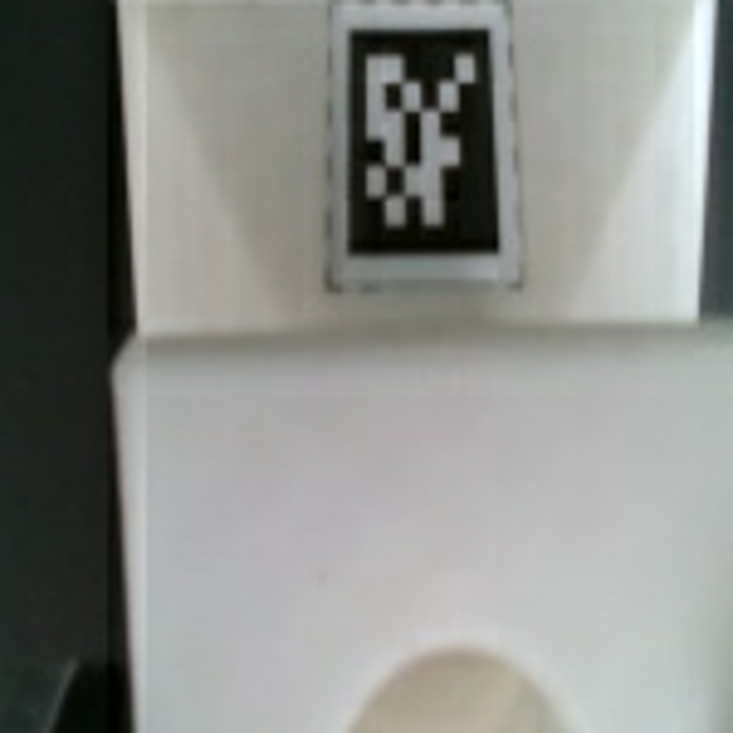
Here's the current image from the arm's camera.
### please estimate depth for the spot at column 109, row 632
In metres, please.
0.141 metres from the camera.

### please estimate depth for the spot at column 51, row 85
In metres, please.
0.125 metres from the camera.

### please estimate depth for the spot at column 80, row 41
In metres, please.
0.124 metres from the camera.

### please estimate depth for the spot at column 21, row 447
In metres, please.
0.136 metres from the camera.

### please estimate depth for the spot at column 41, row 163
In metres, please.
0.127 metres from the camera.

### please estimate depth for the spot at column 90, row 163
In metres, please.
0.127 metres from the camera.

